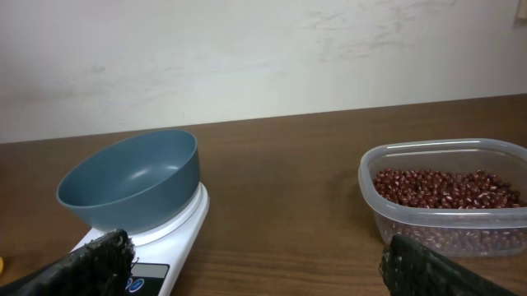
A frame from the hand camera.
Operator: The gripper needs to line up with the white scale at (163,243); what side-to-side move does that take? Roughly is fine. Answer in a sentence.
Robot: In the left-right direction, the white scale at (163,243) is displaced from the claw by 11 centimeters left.
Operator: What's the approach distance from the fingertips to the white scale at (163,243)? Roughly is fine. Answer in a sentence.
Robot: Looking down the gripper's axis, the fingertips are behind the white scale at (163,243) by 16 centimeters.
